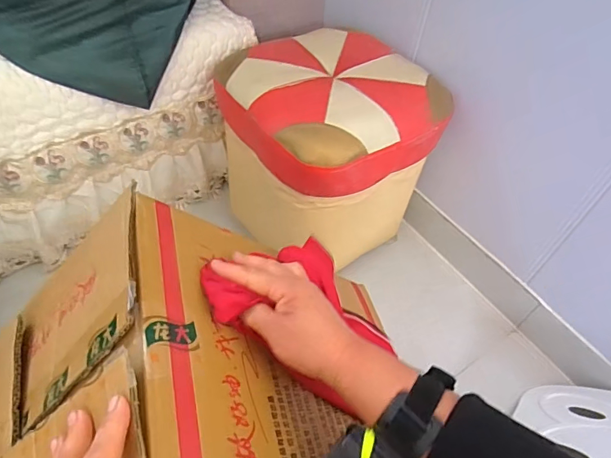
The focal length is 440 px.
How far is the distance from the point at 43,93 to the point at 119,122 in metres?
0.127

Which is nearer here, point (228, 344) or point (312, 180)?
point (228, 344)

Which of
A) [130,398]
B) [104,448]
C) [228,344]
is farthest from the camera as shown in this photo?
[228,344]

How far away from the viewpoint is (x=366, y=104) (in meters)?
0.679

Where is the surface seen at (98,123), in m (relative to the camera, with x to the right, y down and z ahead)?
(-0.349, -0.178, 0.744)

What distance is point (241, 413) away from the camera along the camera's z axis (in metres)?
0.325

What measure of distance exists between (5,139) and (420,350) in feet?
2.670

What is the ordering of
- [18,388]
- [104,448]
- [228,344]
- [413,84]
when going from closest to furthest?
[104,448], [228,344], [18,388], [413,84]

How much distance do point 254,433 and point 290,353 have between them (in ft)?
0.204

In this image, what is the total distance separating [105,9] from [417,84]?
49.7 cm

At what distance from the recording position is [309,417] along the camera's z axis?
37.6 cm

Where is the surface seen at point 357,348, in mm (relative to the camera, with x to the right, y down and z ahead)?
(41, 93, 345)

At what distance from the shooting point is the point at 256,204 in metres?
0.818

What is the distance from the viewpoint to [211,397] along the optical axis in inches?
12.36

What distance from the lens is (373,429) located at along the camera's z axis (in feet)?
1.048

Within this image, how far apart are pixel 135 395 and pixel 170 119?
2.112 feet

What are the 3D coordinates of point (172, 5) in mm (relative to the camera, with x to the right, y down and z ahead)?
(-206, -347, 684)

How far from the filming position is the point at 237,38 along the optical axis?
0.815m

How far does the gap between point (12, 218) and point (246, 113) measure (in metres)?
0.447

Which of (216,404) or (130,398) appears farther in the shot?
(216,404)

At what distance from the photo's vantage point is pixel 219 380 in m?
0.329

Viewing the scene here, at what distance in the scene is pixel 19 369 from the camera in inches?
15.94

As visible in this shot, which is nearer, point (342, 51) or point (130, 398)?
point (130, 398)
